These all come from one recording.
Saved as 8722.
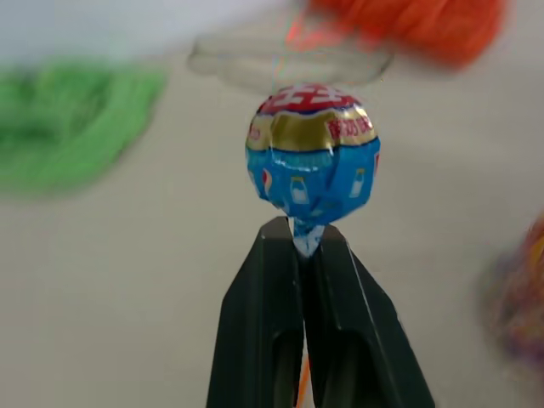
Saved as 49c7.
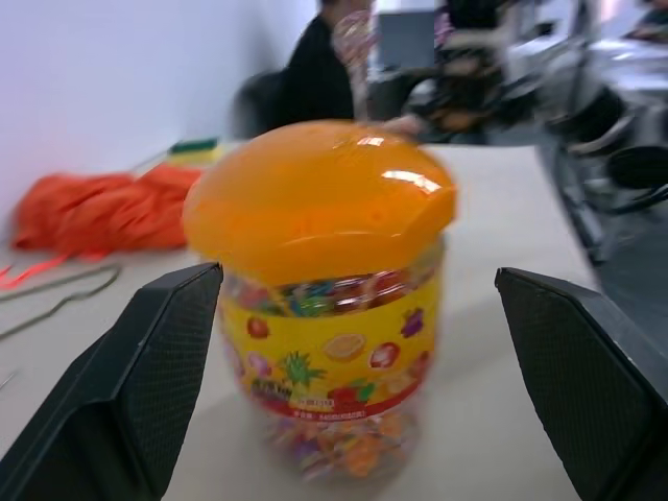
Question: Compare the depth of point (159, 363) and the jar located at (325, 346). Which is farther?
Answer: the jar located at (325, 346)

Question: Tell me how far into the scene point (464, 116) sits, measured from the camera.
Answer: roughly 13 inches

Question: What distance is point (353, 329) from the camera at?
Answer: roughly 7 inches

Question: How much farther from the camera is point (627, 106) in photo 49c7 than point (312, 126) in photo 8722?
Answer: 12 inches

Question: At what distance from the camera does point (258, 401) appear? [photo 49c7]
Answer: roughly 9 inches

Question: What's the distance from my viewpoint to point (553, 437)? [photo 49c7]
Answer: roughly 3 inches

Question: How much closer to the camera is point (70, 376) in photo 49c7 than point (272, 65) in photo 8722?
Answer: 17 inches

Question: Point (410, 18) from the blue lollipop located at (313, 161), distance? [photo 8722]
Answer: roughly 20 inches

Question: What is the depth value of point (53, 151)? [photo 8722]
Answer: roughly 16 inches

